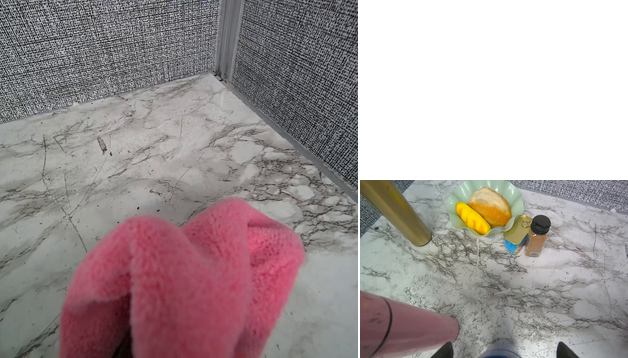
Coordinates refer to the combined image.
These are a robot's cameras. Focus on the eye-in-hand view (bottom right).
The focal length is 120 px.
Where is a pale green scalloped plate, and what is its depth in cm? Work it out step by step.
Location: (456, 195)
Edges: (449, 215), (521, 197)
Size in pixels = sqrt((521 - 449)**2 + (215 - 197)**2) = 74 px
Real size ~ 21.7 cm
Distance = focal length * real size / size in pixels = 120 * 21.7 / 74 = 35.2 cm
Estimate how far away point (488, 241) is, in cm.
36.9
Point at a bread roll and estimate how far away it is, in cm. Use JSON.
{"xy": [489, 206], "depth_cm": 33.6}
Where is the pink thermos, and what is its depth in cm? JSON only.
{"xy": [401, 330], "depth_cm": 13.1}
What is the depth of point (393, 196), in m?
0.252
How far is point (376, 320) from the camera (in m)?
0.106
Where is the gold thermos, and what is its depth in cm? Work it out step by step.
Location: (391, 206)
Edges: (378, 211), (398, 189)
Size in pixels = sqrt((398 - 378)**2 + (211 - 189)**2) = 30 px
Real size ~ 6.3 cm
Distance = focal length * real size / size in pixels = 120 * 6.3 / 30 = 25.2 cm
